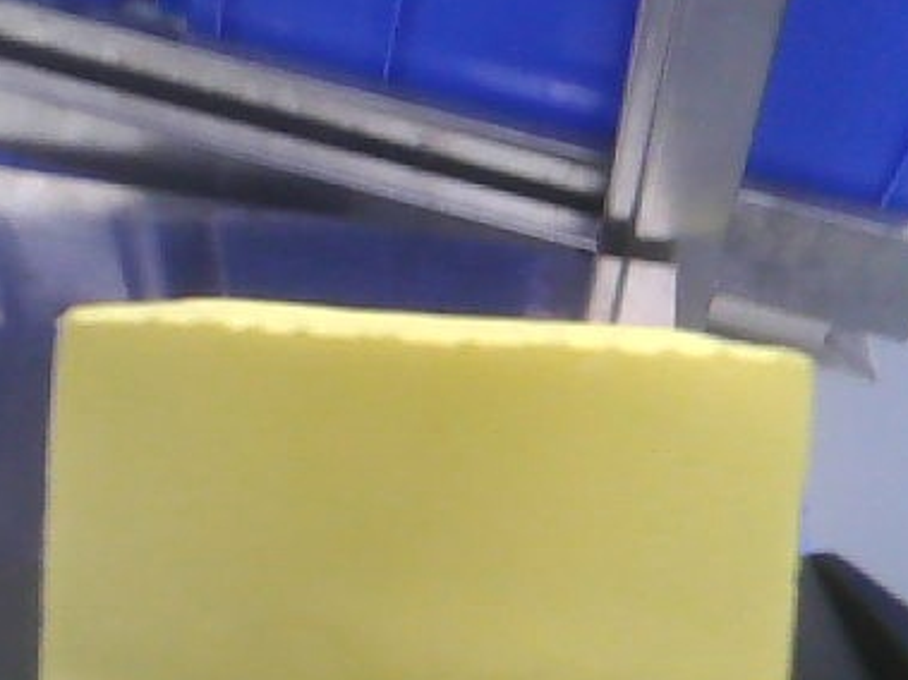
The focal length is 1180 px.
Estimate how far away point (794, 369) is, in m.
0.081
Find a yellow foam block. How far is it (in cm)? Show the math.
Location: (427, 609)
Endpoints: (43, 610), (792, 644)
Apparent size = √((792 - 43)² + (644 - 610)²) = 750 px
True size ≈ 5.4 cm
Depth = focal length × true size / apparent size = 1180 × 5.4 / 750 = 8.5 cm
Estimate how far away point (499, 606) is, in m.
0.084
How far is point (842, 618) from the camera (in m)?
0.101
